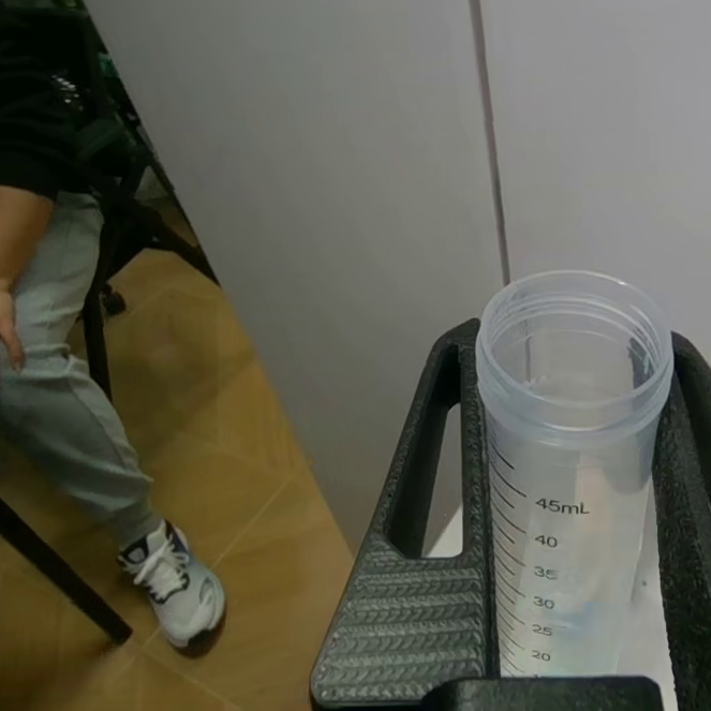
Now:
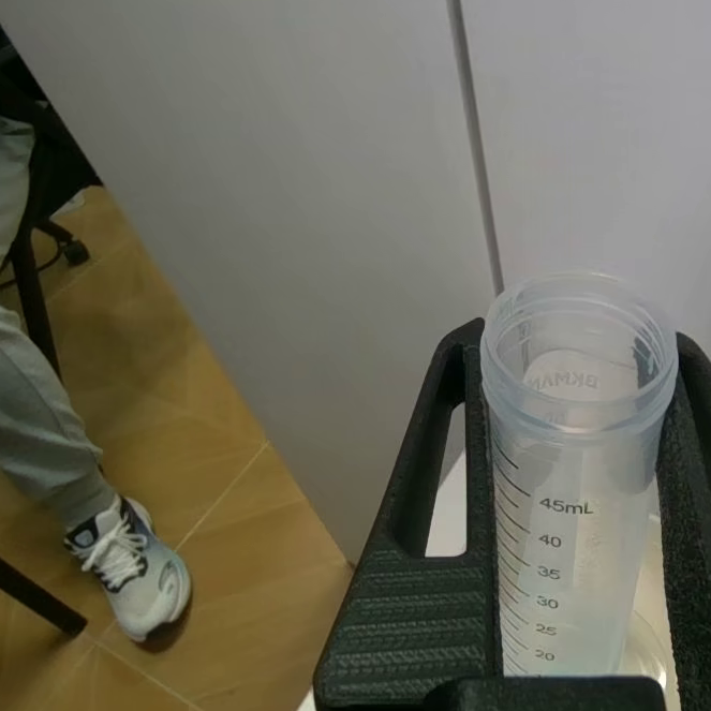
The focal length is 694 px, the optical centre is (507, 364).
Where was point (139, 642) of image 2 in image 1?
[181, 648]
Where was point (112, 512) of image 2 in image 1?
[159, 533]
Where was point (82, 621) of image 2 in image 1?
[128, 630]
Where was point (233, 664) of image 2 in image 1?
[264, 667]
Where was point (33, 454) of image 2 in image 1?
[97, 481]
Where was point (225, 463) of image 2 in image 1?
[254, 492]
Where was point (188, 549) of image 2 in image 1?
[222, 567]
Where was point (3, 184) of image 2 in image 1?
[78, 252]
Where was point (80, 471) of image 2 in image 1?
[135, 497]
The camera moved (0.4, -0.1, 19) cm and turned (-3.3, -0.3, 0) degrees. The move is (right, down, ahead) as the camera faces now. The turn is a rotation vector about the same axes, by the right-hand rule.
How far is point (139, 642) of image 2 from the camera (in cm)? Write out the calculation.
Match in image 1: (181, 648)
Lens distortion: small
Corrected for the turn = (181, 648) rotated by (3.3, 0.3, 0) degrees = (192, 602)
Parallax in x = 192 - 139 = 53 px
Pixels from centre = 192 - 507 = -315 px
Depth = (focal length * move right - pixels from centre * move ahead) / parallax = (694 * 0.4 - (-315) * 19) / 53 = (277.6 - (-5985)) / 53 = 6262.6 / 53 = 118.2 cm
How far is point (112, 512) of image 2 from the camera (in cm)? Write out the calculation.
Match in image 1: (159, 533)
Lens distortion: small
Corrected for the turn = (159, 533) rotated by (3.3, 0.3, 0) degrees = (168, 491)
Parallax in x = 168 - 112 = 56 px
Pixels from centre = 168 - 507 = -339 px
Depth = (focal length * move right - pixels from centre * move ahead) / parallax = (694 * 0.4 - (-339) * 19) / 56 = (277.6 - (-6441)) / 56 = 6718.6 / 56 = 120.0 cm
